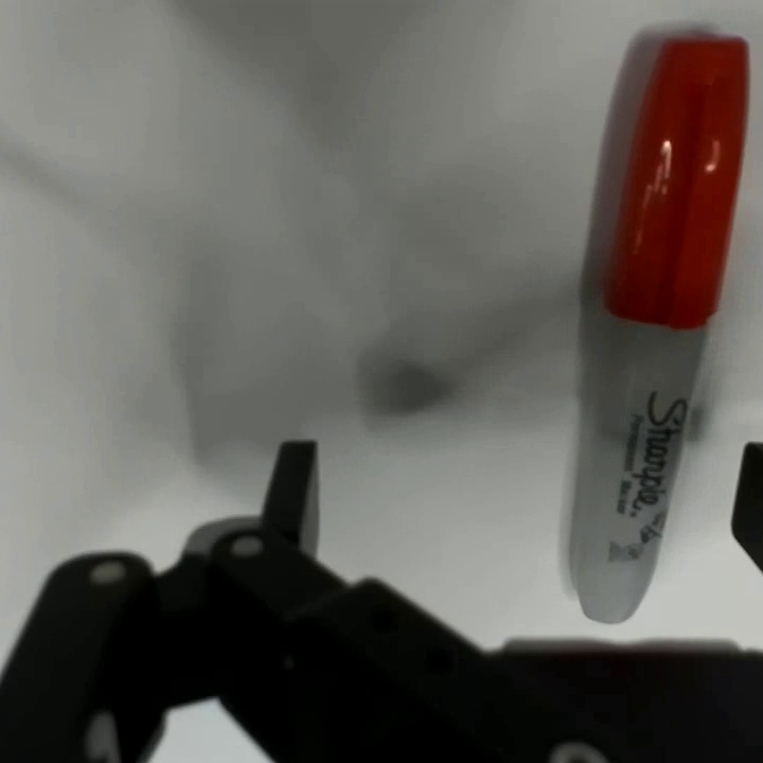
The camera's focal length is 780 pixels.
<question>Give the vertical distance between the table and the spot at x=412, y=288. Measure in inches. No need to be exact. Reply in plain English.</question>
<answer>Its height is 0 inches.</answer>
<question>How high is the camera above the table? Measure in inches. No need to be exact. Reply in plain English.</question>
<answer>The camera is at 6 inches.</answer>
